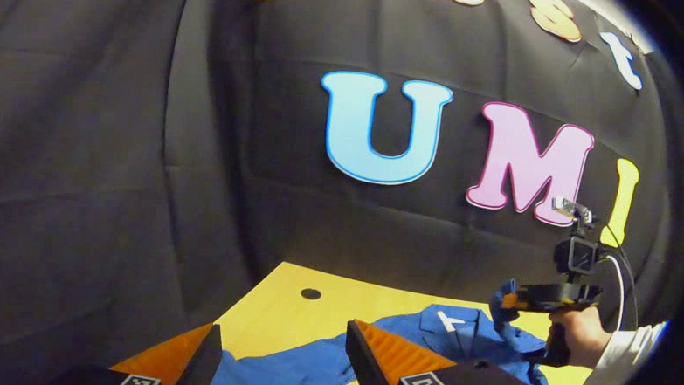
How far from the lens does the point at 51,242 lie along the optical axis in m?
0.361

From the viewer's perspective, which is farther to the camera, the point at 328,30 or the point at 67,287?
the point at 328,30

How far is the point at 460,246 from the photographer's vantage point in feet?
2.387

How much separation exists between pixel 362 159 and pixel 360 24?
0.426 meters

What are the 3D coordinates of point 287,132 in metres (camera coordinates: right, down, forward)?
(-0.142, -0.188, 0.733)

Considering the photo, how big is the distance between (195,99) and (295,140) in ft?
1.110

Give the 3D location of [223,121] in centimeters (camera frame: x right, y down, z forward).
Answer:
(-34.3, -24.6, 75.2)

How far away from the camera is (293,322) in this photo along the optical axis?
53.8cm

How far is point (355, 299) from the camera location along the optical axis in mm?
675

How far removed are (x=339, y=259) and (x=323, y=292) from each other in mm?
152

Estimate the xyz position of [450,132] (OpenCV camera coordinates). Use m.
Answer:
(0.283, -0.174, 0.667)

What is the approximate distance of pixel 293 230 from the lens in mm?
825

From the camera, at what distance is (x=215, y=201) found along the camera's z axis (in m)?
0.812

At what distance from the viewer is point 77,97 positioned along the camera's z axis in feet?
1.314

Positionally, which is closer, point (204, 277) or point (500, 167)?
point (500, 167)

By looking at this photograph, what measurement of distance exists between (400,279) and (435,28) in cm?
81.3

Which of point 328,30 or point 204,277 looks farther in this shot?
point 204,277

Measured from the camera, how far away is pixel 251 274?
0.948 metres

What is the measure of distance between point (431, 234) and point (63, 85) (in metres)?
1.041

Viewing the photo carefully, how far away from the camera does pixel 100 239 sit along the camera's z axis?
1.639ft

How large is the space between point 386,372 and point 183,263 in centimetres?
90.0
